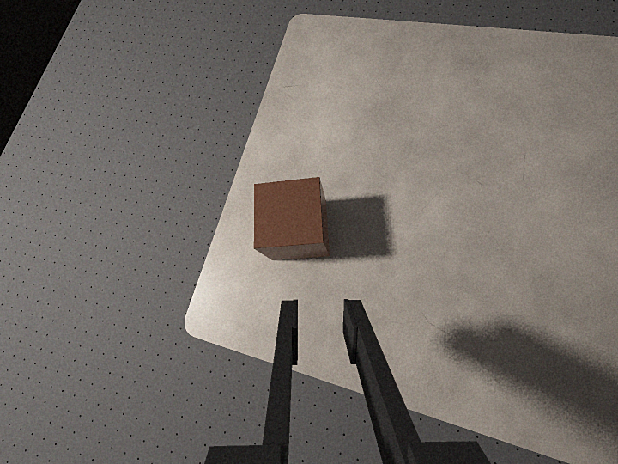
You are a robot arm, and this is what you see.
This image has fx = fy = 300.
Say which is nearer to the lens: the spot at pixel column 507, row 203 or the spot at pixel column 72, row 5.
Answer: spot at pixel column 507, row 203
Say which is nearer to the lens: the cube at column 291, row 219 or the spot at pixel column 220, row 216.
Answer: cube at column 291, row 219
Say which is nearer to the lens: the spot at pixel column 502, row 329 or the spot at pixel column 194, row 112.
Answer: spot at pixel column 502, row 329
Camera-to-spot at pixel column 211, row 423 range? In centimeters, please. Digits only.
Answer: 22.1
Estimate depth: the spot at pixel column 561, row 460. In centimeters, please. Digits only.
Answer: 18.5
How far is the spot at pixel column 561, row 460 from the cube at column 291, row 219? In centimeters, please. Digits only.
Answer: 22.3
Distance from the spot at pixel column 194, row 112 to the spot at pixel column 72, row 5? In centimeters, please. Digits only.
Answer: 45.3
